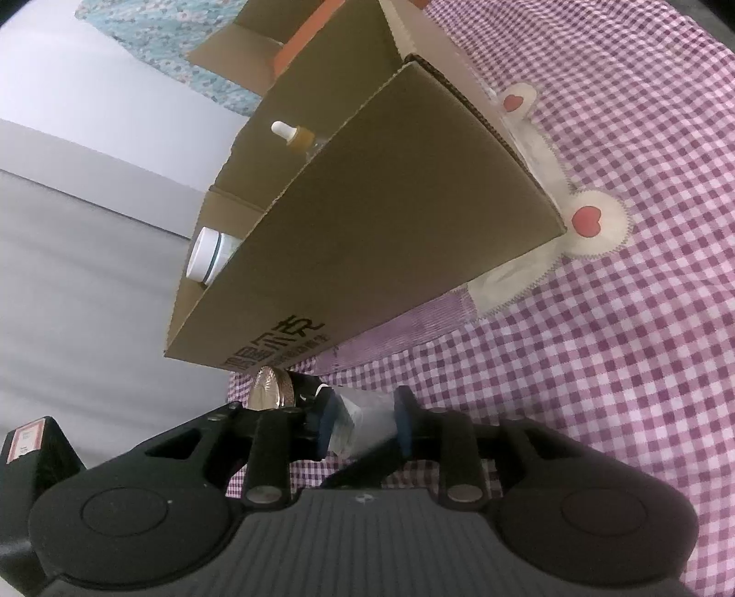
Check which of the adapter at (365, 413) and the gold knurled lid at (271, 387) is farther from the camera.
The gold knurled lid.

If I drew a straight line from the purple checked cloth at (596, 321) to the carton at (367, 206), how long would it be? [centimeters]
~10.4 cm.

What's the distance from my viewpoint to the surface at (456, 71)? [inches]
~4.2 in.

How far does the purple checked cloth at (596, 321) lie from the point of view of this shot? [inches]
~4.6 in.

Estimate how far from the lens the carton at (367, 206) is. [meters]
~0.123 m.

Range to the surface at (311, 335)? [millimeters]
~237 mm.

